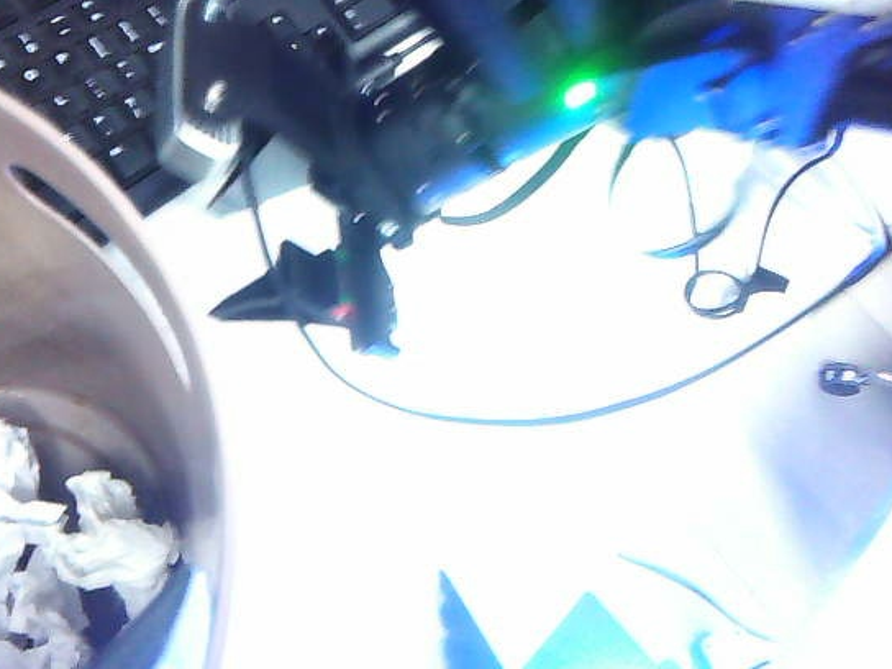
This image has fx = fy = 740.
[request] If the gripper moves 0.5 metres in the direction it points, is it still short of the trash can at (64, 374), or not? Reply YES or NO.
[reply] NO
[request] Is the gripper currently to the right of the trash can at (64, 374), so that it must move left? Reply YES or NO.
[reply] YES
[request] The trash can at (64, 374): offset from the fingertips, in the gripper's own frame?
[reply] left: 0.132 metres / down: 0.115 metres / forward: 0.197 metres
